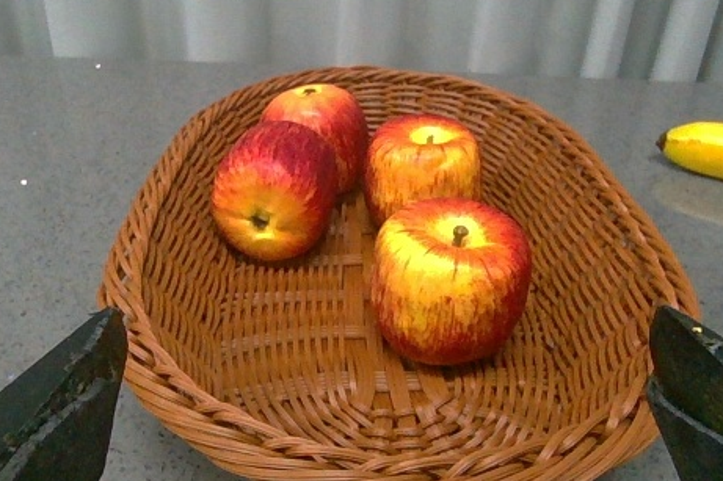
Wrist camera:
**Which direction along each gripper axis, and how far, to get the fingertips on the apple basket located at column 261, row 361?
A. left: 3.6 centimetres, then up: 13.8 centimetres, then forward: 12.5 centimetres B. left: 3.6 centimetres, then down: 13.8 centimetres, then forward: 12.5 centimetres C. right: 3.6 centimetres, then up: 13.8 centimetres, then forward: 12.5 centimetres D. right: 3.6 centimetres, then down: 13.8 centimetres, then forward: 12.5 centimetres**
B. left: 3.6 centimetres, then down: 13.8 centimetres, then forward: 12.5 centimetres

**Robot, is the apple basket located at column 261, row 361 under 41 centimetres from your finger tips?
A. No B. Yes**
B. Yes

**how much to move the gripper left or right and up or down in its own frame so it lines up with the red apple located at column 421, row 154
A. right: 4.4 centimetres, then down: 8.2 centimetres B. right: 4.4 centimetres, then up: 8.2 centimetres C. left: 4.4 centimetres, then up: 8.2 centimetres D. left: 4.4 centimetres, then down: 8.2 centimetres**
A. right: 4.4 centimetres, then down: 8.2 centimetres

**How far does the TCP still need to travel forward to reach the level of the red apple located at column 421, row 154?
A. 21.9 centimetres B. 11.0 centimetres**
A. 21.9 centimetres

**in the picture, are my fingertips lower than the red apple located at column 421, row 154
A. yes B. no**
A. yes

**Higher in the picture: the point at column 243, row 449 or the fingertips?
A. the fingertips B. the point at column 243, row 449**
A. the fingertips

